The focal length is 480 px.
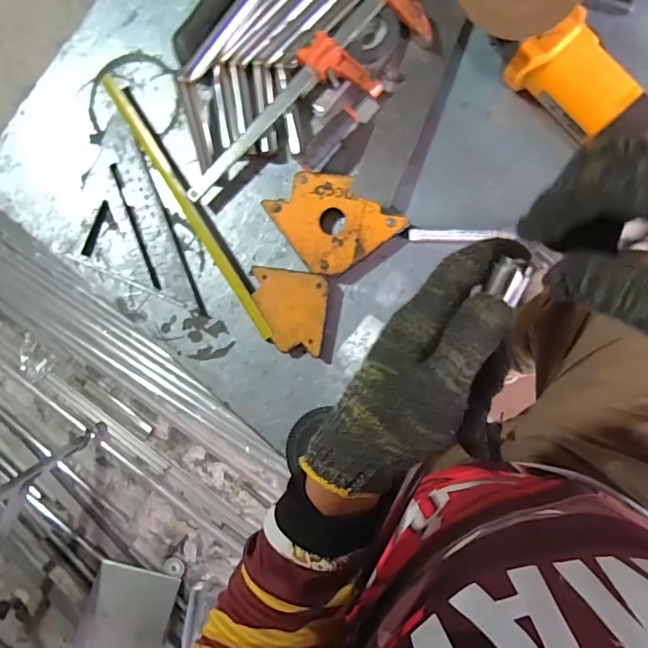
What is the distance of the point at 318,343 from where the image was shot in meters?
0.490

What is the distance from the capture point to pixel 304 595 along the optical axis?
0.284 metres

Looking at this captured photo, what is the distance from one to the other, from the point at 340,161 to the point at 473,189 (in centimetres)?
14.3

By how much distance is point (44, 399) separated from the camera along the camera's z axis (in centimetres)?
143.8

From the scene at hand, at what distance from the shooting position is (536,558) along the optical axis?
28.8 centimetres

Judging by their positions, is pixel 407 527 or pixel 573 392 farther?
pixel 573 392

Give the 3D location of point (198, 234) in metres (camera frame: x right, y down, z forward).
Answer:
(-0.135, -0.097, 0.521)

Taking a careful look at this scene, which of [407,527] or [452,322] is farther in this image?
[407,527]

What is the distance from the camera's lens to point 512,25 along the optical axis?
15.91 inches

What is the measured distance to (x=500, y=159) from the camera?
0.479 meters

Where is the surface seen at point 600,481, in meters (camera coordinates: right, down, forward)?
(0.275, 0.156, 0.466)

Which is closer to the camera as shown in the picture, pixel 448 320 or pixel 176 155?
pixel 448 320

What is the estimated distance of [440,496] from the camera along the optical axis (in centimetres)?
44.9

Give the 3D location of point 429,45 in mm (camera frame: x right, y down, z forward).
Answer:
(104, -273, 469)

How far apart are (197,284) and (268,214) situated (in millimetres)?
109

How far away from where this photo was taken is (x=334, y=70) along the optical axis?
0.477 metres

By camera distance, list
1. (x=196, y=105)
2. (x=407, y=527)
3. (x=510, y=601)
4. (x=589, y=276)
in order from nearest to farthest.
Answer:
1. (x=589, y=276)
2. (x=510, y=601)
3. (x=407, y=527)
4. (x=196, y=105)

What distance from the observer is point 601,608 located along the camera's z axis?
24.7cm

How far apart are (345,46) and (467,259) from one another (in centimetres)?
32.2

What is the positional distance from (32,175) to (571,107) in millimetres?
576

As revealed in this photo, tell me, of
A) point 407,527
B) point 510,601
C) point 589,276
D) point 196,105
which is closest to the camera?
point 589,276

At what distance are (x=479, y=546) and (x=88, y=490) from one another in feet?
4.602

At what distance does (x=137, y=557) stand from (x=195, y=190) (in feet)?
4.177
